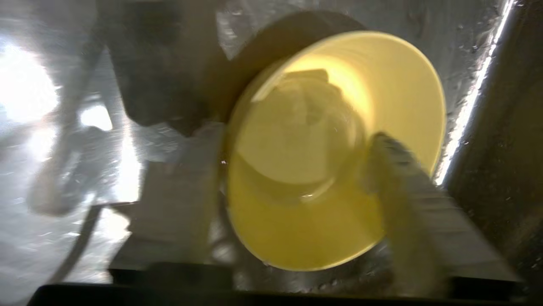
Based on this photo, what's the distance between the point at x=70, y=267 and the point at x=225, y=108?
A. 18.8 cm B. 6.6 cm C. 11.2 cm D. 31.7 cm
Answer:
C
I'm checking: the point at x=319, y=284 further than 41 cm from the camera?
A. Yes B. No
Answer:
B
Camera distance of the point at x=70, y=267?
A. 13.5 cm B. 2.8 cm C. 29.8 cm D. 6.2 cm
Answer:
A
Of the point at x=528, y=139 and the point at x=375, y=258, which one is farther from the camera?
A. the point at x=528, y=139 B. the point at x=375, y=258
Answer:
B
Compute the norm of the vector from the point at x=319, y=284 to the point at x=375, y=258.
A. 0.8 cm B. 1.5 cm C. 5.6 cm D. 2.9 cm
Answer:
C
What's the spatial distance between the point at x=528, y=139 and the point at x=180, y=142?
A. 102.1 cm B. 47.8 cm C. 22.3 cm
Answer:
C
